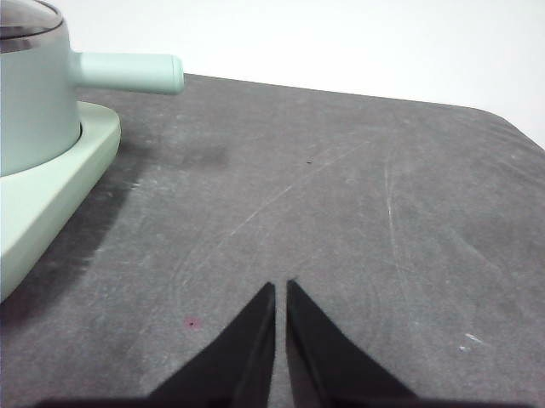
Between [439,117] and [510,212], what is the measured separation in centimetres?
28.3

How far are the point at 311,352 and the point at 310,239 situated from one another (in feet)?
0.842

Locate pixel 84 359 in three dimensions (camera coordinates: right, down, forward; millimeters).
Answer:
(-110, 90, 219)

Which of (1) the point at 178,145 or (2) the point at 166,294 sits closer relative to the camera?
(2) the point at 166,294

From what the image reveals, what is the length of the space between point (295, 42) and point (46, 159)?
1.606 ft

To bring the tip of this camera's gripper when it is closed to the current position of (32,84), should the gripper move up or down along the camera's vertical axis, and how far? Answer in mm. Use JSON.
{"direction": "up", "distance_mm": 107}

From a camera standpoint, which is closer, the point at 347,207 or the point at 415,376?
the point at 415,376

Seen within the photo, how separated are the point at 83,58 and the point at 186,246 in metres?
0.164

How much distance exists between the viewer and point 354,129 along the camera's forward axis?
560mm

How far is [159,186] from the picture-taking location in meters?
0.375

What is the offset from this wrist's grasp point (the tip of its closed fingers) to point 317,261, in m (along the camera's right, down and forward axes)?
(0.030, 0.019, 0.190)

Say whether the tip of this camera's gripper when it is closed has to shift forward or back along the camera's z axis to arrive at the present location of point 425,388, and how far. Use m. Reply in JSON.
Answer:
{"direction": "forward", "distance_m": 0.109}

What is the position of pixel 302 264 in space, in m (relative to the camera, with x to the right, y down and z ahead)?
(0.019, 0.050, 0.308)

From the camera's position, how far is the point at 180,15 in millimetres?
638

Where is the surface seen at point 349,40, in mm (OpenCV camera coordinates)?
(119, -276, 653)

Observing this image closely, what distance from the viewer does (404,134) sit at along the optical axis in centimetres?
56.8

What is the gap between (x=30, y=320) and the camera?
0.236 meters

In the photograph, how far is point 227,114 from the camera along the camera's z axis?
55.0 centimetres

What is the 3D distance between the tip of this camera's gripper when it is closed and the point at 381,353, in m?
0.156

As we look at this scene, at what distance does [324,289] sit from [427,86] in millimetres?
540

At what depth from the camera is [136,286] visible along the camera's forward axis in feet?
0.883

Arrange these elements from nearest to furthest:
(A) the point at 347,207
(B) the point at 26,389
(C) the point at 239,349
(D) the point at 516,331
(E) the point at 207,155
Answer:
(C) the point at 239,349, (B) the point at 26,389, (D) the point at 516,331, (A) the point at 347,207, (E) the point at 207,155

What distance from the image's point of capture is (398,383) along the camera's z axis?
70 millimetres

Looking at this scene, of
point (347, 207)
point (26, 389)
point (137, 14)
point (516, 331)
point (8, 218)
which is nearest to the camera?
point (26, 389)

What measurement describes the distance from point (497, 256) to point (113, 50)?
25.87 inches

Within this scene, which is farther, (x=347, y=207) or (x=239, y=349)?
(x=347, y=207)

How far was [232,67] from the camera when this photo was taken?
0.680 meters
